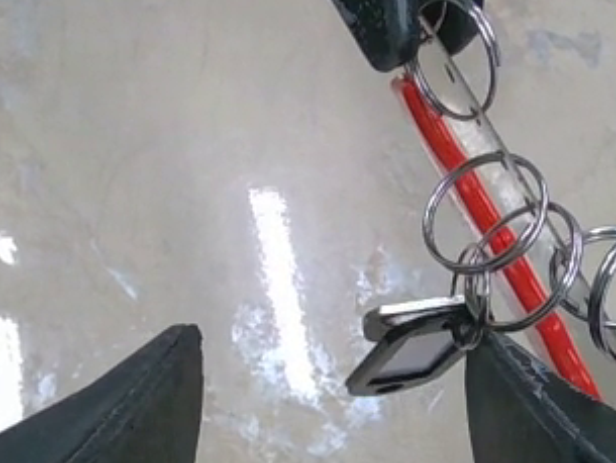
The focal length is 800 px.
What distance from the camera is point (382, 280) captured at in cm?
46.5

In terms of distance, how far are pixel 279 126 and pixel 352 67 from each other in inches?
2.69

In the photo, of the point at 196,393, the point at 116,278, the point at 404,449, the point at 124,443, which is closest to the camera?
the point at 124,443

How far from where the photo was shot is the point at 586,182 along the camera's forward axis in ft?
1.67

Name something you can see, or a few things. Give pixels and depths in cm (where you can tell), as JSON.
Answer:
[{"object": "keyring", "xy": [485, 221]}, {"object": "counter", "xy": [122, 112], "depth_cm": 50.0}]

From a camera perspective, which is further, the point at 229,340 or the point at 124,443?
the point at 229,340

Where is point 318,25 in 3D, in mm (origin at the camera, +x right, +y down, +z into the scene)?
(7, -140, 545)

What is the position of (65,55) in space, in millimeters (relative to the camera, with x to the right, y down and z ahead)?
(-155, -112, 515)

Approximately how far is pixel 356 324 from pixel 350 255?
0.04 meters

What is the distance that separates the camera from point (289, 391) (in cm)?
43.0

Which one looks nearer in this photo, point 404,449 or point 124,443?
point 124,443

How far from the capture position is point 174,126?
0.50m

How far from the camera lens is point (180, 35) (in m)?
0.53

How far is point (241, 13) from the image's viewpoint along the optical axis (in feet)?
1.78

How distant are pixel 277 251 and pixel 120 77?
0.510ft

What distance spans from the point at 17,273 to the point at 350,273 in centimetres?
18.7

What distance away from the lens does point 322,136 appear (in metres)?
0.51

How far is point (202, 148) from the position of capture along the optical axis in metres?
0.49
